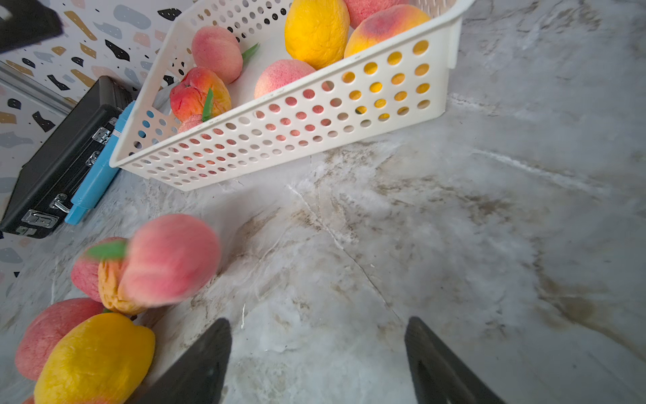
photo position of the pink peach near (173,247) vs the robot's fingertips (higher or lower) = higher
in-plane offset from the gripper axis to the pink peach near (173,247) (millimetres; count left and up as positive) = (+114, -21)
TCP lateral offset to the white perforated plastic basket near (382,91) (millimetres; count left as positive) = -43
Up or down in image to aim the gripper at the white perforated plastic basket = up
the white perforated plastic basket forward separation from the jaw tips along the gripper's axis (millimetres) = 110
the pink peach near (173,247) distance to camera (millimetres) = 176
